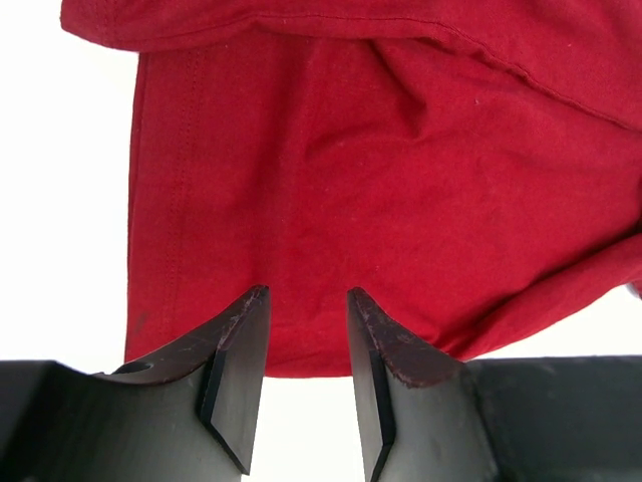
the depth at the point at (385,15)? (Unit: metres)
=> Roughly 0.180 metres.
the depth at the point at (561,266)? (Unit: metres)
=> Roughly 0.302 metres.
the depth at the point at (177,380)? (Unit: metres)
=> Roughly 0.061 metres.
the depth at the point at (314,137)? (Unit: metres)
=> Roughly 0.206 metres.
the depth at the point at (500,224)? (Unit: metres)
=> Roughly 0.267 metres.
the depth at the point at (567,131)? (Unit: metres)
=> Roughly 0.245 metres.
